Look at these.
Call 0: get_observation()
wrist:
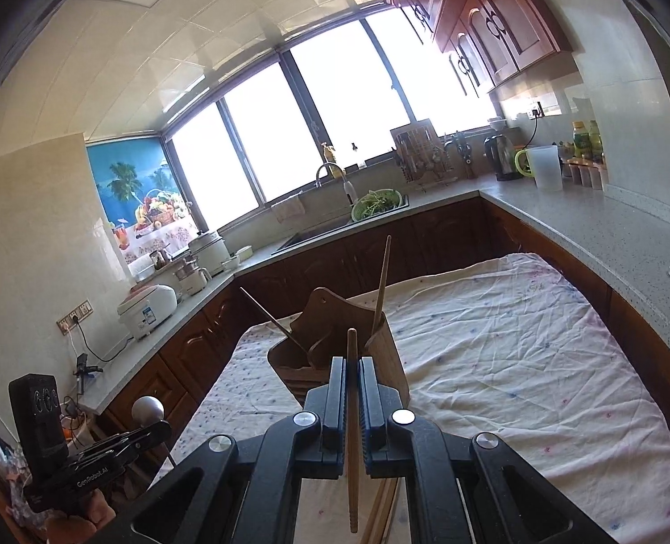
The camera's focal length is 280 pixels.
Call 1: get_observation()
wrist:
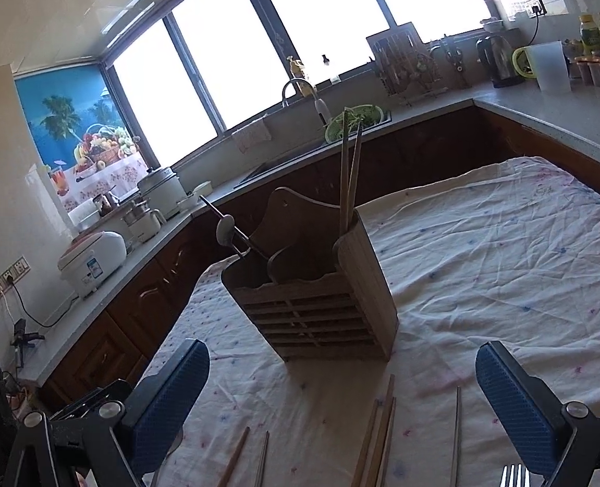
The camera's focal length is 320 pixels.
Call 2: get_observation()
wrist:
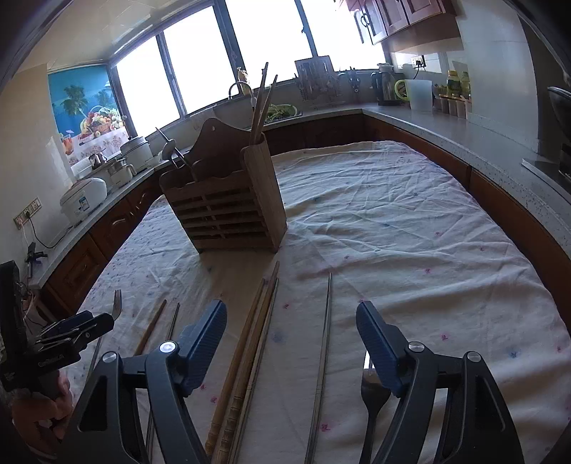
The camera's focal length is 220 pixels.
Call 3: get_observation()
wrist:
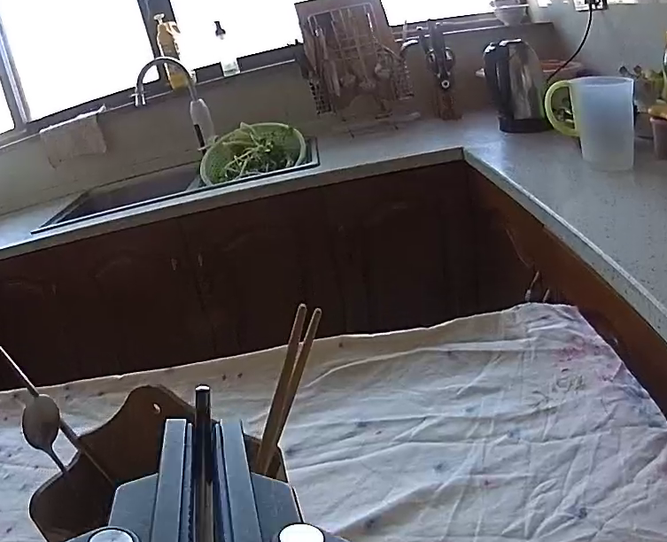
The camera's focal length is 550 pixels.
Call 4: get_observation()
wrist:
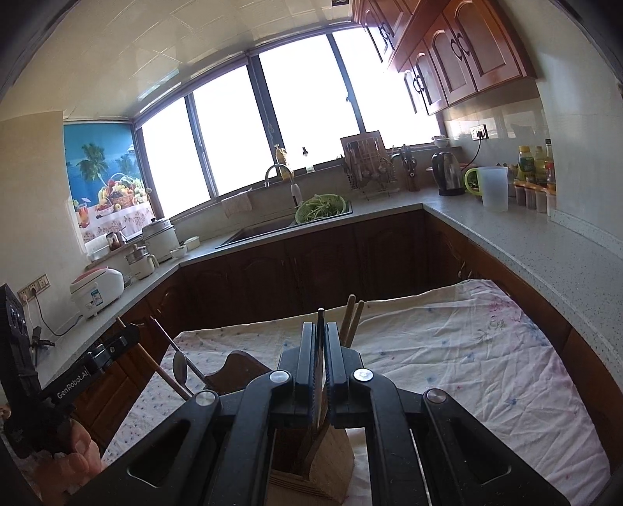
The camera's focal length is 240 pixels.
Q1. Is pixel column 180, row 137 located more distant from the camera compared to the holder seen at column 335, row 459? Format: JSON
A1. {"answer": true}

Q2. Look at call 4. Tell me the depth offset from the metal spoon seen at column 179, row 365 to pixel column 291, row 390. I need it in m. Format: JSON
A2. {"answer_m": -0.12}

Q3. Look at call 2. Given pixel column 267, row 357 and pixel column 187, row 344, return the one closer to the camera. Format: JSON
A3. {"answer": "pixel column 187, row 344"}

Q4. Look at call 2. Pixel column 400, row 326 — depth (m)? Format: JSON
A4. {"answer_m": 0.17}

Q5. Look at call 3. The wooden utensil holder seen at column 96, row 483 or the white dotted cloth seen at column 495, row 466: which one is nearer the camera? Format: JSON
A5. {"answer": "wooden utensil holder"}

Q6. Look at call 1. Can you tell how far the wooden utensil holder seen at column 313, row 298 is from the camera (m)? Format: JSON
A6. {"answer_m": 0.30}

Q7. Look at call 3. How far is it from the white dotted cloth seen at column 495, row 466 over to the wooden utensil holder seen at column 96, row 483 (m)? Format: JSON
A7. {"answer_m": 0.32}

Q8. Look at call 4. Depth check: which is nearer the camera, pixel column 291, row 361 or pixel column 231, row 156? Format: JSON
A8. {"answer": "pixel column 291, row 361"}

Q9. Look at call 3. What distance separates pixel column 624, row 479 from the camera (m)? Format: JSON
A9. {"answer_m": 0.38}

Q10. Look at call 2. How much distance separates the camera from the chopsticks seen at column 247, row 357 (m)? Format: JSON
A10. {"answer_m": 0.18}

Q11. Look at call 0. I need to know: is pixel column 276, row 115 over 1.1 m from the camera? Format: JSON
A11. {"answer": true}

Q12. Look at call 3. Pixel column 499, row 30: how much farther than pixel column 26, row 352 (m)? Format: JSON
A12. {"answer_m": 0.28}

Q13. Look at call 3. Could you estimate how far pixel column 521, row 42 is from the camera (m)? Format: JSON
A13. {"answer_m": 1.22}

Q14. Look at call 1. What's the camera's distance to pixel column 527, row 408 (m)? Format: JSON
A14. {"answer_m": 0.06}

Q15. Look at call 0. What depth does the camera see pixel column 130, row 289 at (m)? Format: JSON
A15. {"answer_m": 1.41}

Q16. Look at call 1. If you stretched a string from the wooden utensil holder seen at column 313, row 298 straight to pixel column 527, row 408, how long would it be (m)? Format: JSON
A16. {"answer_m": 0.24}

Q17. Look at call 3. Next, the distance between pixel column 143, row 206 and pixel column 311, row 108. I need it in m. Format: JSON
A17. {"answer_m": 0.68}

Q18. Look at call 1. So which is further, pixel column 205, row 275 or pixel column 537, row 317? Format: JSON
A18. {"answer": "pixel column 205, row 275"}

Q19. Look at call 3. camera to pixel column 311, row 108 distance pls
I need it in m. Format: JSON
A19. {"answer_m": 1.70}

